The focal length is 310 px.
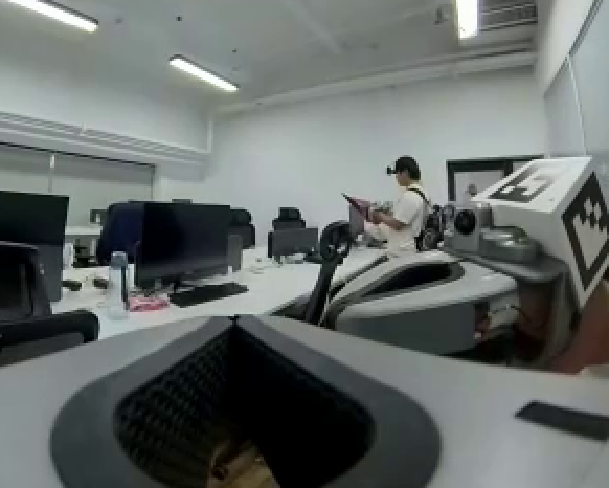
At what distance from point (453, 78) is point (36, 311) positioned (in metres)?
4.741

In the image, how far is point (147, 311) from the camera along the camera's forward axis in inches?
50.30

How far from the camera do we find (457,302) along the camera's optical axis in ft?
0.559

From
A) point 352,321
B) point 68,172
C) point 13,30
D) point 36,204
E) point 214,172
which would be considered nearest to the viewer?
point 352,321

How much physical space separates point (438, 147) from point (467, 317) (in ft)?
14.488

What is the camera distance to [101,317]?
43.44 inches

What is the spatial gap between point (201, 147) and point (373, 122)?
117.64 inches

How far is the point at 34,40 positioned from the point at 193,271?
148.26 inches

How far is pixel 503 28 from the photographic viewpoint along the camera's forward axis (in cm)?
293.8

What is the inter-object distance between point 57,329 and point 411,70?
439.1 cm

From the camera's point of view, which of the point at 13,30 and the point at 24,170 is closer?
the point at 13,30

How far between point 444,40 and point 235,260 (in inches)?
152.21

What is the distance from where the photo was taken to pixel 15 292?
93.2 centimetres

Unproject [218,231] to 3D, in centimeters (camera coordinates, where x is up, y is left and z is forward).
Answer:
(6.1, 49.1, 179.4)

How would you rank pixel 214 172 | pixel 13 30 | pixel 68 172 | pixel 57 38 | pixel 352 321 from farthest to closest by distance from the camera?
pixel 214 172 > pixel 68 172 > pixel 57 38 > pixel 13 30 > pixel 352 321

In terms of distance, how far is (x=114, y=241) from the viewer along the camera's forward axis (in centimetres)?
209.8

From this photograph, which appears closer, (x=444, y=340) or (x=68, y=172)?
(x=444, y=340)

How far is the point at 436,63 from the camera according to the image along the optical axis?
3.551m

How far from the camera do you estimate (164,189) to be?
194.16 inches

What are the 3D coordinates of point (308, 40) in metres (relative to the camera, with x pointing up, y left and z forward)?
(2.792, -0.168, 3.828)

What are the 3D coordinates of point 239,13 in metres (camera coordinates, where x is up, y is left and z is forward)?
(2.741, 0.685, 3.051)

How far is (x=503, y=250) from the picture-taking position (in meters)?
0.196

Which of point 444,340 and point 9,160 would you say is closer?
point 444,340
